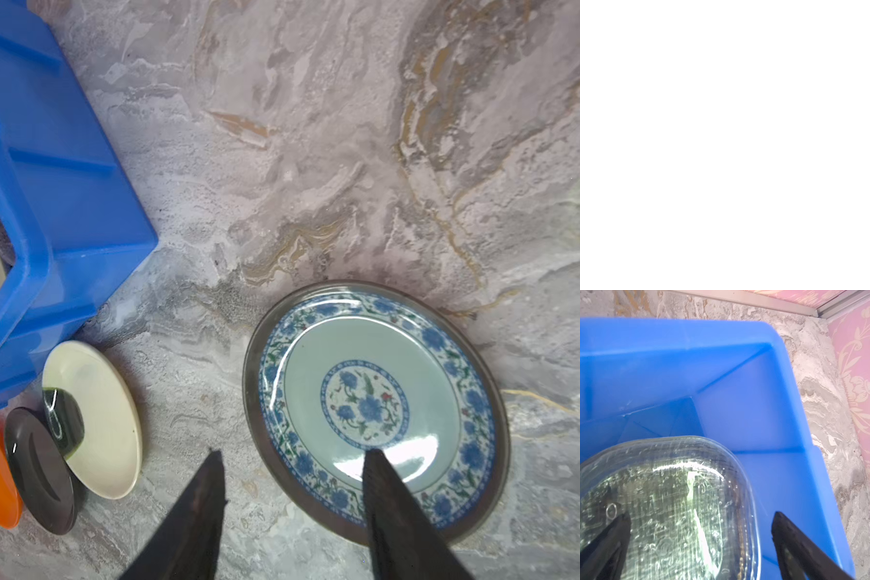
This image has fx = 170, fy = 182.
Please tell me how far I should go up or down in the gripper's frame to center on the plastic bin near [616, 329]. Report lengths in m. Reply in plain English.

It's 0.088 m up.

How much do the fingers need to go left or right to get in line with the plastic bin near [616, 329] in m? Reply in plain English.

It's 0.026 m left.

